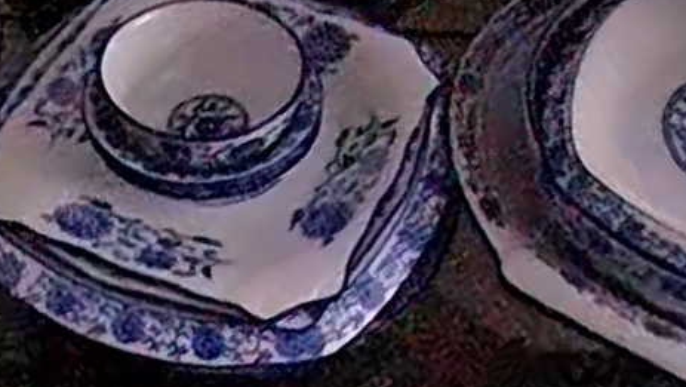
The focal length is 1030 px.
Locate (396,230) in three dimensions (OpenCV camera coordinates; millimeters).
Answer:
(26, 18, 508)

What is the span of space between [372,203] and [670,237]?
13.6 cm

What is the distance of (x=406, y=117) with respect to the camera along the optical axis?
0.536 meters

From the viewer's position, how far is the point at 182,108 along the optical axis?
0.513 m

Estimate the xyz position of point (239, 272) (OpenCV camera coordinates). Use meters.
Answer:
(-0.049, 0.037, 0.482)

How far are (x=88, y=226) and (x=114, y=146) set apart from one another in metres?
0.046

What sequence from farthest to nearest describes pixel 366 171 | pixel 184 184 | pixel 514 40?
pixel 514 40
pixel 366 171
pixel 184 184

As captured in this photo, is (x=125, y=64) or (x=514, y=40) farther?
(x=514, y=40)

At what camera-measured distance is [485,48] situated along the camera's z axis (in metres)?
0.584

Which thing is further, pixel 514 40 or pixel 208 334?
pixel 514 40

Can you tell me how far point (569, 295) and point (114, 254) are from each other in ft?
0.697

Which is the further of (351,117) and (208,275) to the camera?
(351,117)

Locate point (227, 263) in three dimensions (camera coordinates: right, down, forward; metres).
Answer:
(-0.055, 0.033, 0.485)

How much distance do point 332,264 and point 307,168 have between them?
74mm

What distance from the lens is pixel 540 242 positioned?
1.629 ft

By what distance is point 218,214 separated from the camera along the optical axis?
0.508m

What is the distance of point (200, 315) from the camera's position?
47.6cm

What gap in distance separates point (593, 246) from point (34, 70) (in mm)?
303

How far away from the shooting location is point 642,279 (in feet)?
1.577

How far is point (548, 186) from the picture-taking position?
1.626ft

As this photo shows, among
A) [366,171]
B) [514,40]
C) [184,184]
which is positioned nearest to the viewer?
[184,184]

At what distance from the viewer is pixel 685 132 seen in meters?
0.530

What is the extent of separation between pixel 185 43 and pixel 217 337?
0.483 feet
